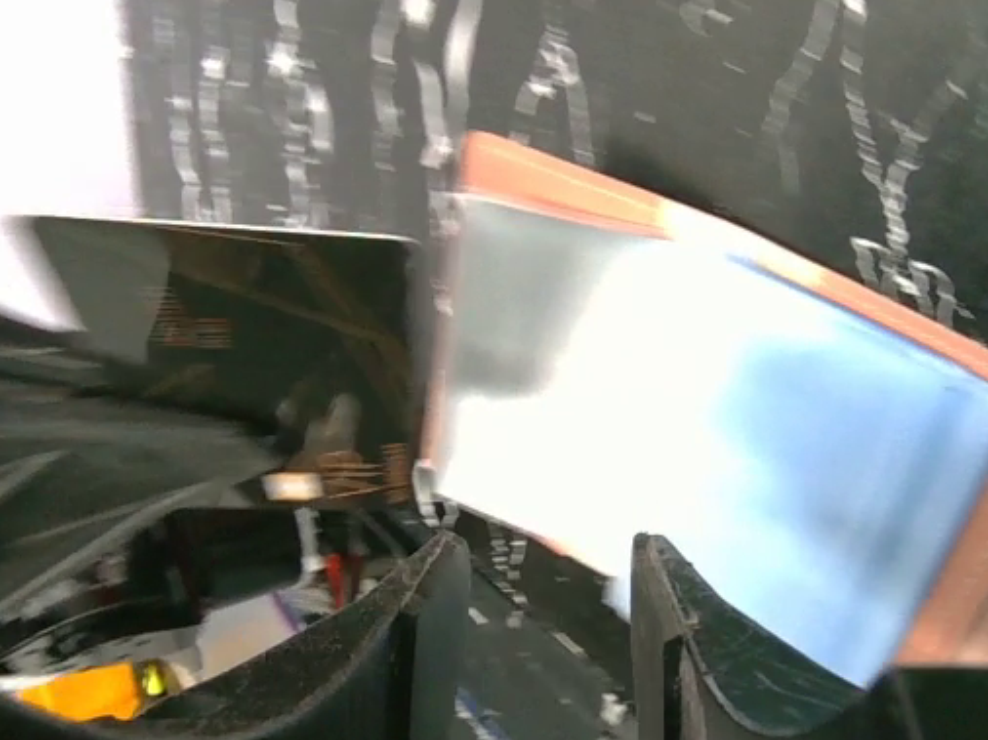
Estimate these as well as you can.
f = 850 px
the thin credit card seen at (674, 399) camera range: 19.9 cm
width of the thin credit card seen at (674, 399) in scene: 12.7 cm
